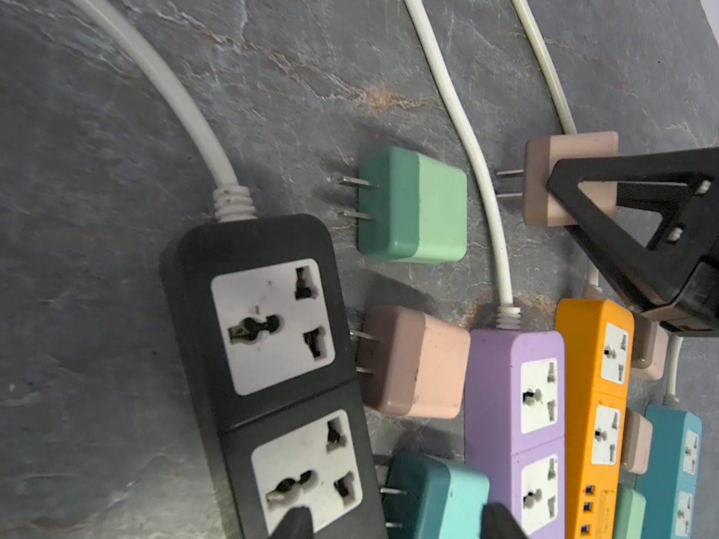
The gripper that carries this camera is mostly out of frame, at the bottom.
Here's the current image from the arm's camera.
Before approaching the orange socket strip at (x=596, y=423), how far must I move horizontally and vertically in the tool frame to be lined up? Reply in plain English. To center the orange socket strip at (x=596, y=423) on the tool axis, the gripper moves 131 millimeters right and 81 millimeters down.
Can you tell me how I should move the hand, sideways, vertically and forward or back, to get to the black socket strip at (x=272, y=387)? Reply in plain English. Along the gripper's own axes, the black socket strip at (x=272, y=387) is offset from the fingertips by 36 millimeters left, 12 millimeters up and 38 millimeters forward.
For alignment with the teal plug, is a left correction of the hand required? no
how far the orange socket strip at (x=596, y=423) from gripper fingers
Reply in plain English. Distance from the claw tips to the orange socket strip at (x=596, y=423) is estimated at 198 millimeters.
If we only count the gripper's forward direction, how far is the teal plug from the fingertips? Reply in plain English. To be level with the teal plug, the gripper must still advance 51 millimeters.
